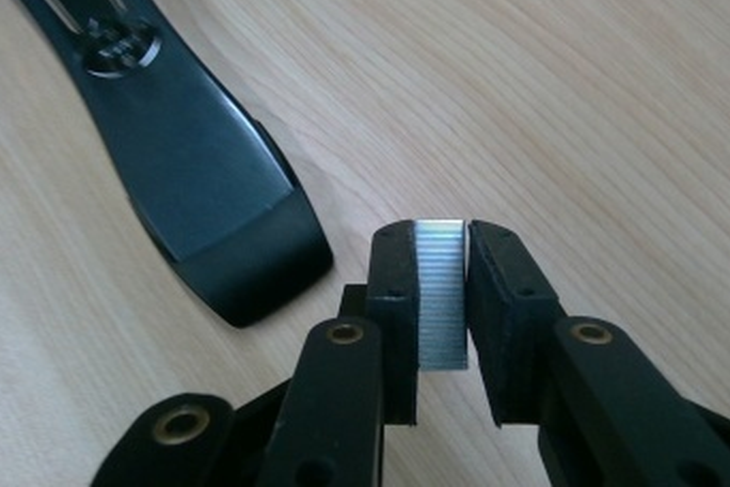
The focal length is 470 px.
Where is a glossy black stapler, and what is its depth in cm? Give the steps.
Pixel: (216, 193)
Endpoints: (112, 159), (221, 87)
Apparent size = √((221 - 112)² + (159 - 87)²) = 131 px
Physical size ≈ 4.3 cm
Distance from the camera = focal length · physical size / apparent size = 470 · 4.3 / 131 = 15.4 cm
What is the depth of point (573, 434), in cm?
6.5
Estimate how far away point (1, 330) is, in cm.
14.8
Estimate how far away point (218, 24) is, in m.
0.191
